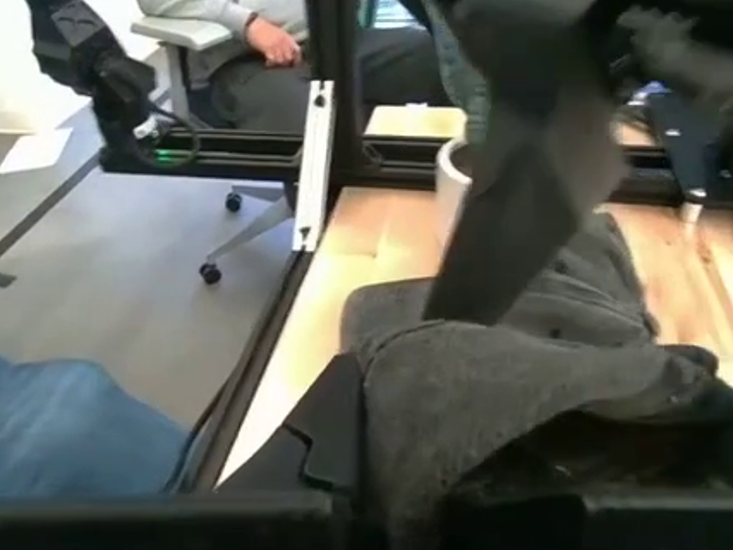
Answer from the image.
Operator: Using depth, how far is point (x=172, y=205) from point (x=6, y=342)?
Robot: 0.8 m
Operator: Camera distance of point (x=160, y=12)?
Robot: 1.3 m
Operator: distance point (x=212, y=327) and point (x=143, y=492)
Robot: 1.1 m
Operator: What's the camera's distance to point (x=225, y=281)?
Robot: 1.8 m
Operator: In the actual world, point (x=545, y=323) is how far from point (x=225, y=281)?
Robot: 1.5 m
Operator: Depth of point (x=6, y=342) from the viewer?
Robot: 1.6 m
